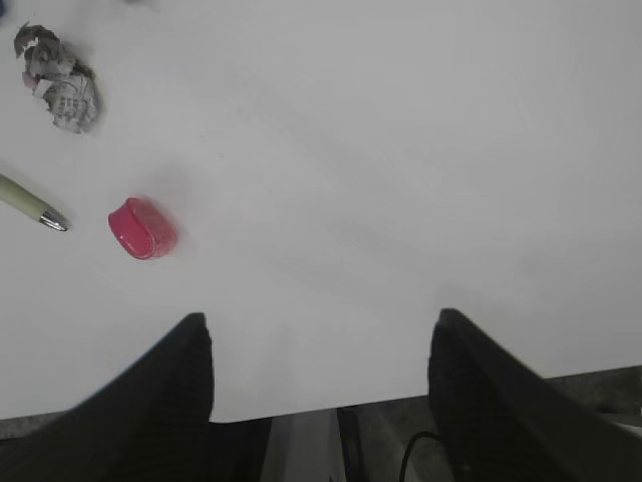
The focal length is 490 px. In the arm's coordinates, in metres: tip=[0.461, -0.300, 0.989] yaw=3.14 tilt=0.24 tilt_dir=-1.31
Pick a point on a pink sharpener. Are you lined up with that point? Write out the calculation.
Pink sharpener: at (143, 231)
Going straight down, the gripper lands at: (331, 200)
Offset right in the image ≈ -0.110 m
Offset up in the image ≈ -0.014 m
Image right, in the arm's axes = (cos(yaw), sin(yaw)) = (cos(3.14), sin(3.14)) = (-1.000, 0.002)
Image up, in the arm's axes = (-sin(yaw), cos(yaw)) = (-0.002, -1.000)
Move = offset right × image right + offset up × image up = -0.110 × (-1.000, 0.002) + (-0.014) × (-0.002, -1.000) = (0.110, 0.014) m
New position = tip + move = (0.461, -0.300) + (0.110, 0.014) = (0.571, -0.286) m
Length of the move = √(0.110² + 0.014²) = 0.111 m
Lined up (within 0.02 m)? 0.111 ≥ 0.02, so no
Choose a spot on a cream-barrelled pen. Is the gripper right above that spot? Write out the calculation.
Cream-barrelled pen: at (14, 195)
Going straight down, the gripper lands at: (331, 200)
Offset right in the image ≈ -0.203 m
Offset up in the image ≈ 0.003 m
Image right, in the arm's axes = (cos(yaw), sin(yaw)) = (cos(3.14), sin(3.14)) = (-1.000, 0.002)
Image up, in the arm's axes = (-sin(yaw), cos(yaw)) = (-0.002, -1.000)
Move = offset right × image right + offset up × image up = -0.203 × (-1.000, 0.002) + 0.003 × (-0.002, -1.000) = (0.203, -0.003) m
New position = tip + move = (0.461, -0.300) + (0.203, -0.003) = (0.664, -0.303) m
Length of the move = √(0.203² + (-0.003)²) = 0.203 m
Lined up (within 0.02 m)? 0.203 ≥ 0.02, so no
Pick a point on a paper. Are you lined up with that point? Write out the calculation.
Paper: at (56, 77)
Going straight down, the gripper lands at: (331, 200)
Offset right in the image ≈ -0.169 m
Offset up in the image ≈ 0.076 m
Image right, in the arm's axes = (cos(yaw), sin(yaw)) = (cos(3.14), sin(3.14)) = (-1.000, 0.002)
Image up, in the arm's axes = (-sin(yaw), cos(yaw)) = (-0.002, -1.000)
Move = offset right × image right + offset up × image up = -0.169 × (-1.000, 0.002) + 0.076 × (-0.002, -1.000) = (0.169, -0.076) m
New position = tip + move = (0.461, -0.300) + (0.169, -0.076) = (0.630, -0.376) m
Length of the move = √(0.169² + (-0.076)²) = 0.185 m
Lined up (within 0.02 m)? 0.185 ≥ 0.02, so no
